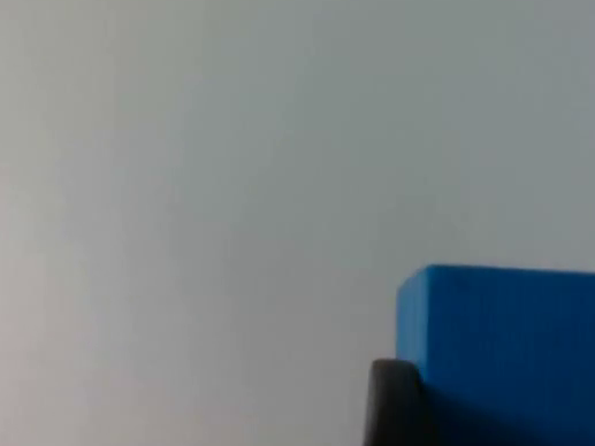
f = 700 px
Relative to the camera, pixel (305, 94) sits at a depth of 27.8 cm.
Relative to the camera, pixel (586, 301) sits at a depth of 10.8 cm.
Relative to the camera, pixel (201, 112) sits at a depth of 28.5 cm.
Relative to the camera, pixel (570, 402) sits at a depth of 10.4 cm.
Relative to the camera, pixel (191, 292) sits at a depth of 27.1 cm.
Relative to the camera, pixel (555, 405) sits at a depth of 10.4 cm.
